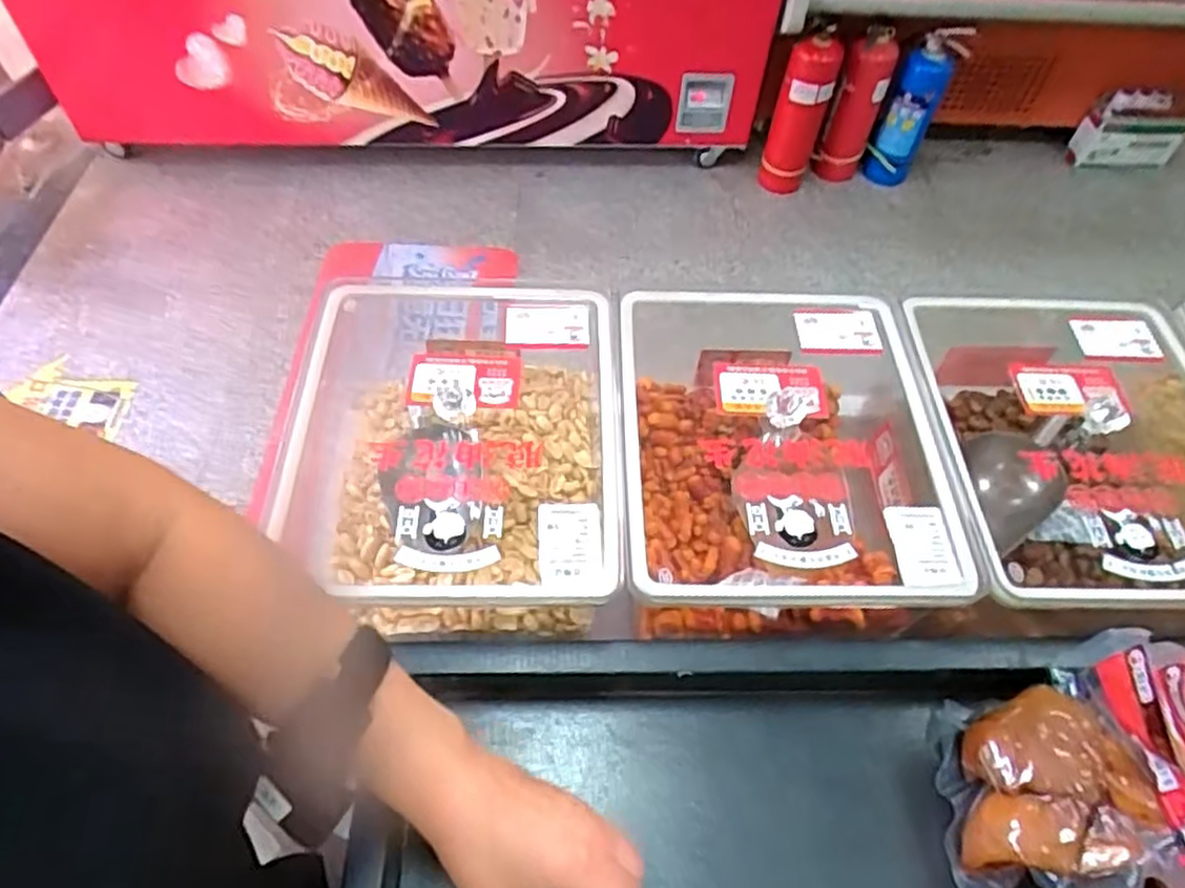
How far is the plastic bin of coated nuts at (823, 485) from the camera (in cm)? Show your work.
Opposite edges: (628, 564), (976, 564)
True size: about 29.6 cm
Size in pixels = 976 - 628 = 348 px
Focal length: about 740 px
Distance from the camera = focal length * true size / size in pixels = 740 * 29.6 / 348 = 62.9 cm
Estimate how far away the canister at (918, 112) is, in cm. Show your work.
Opposite edges: (956, 26), (873, 184)
True size: about 38.7 cm
Size in pixels = sqrt((956 - 873)^2 + (184 - 26)^2) = 178 px
Distance from the camera = focal length * true size / size in pixels = 740 * 38.7 / 178 = 160.9 cm
